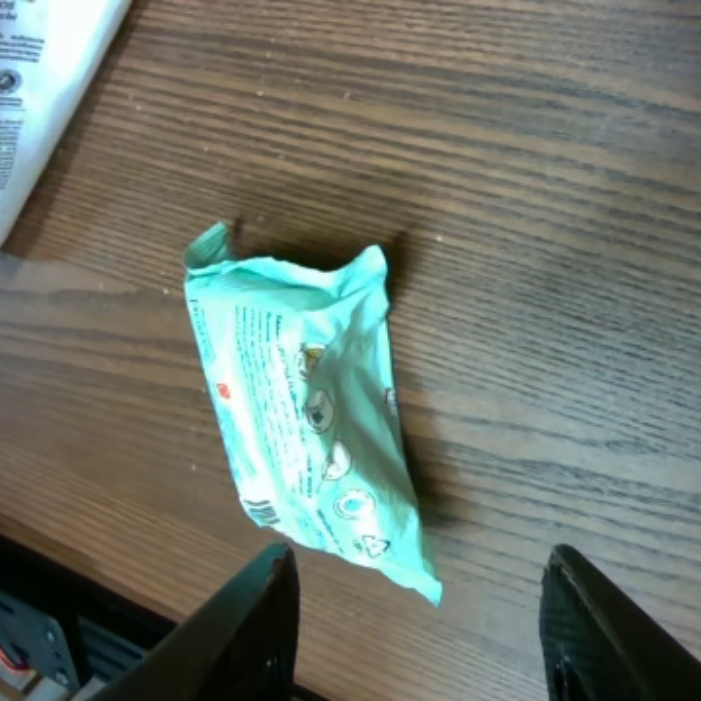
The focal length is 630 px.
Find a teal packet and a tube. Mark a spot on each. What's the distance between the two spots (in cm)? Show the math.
Teal packet: pixel (291, 320), depth: about 16.4 cm
Tube: pixel (0, 57), depth: about 16.2 cm
Gap in the image plane: about 10.2 cm
Depth gap = 16.4 - 16.2 = 0.2 cm
Distance = sqrt(gap in the image plane^2 + depth gap^2) = sqrt(10.2^2 + 0.2^2) = 10.2 cm
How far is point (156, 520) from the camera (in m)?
0.301
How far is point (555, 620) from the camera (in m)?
0.086
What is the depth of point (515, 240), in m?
0.169
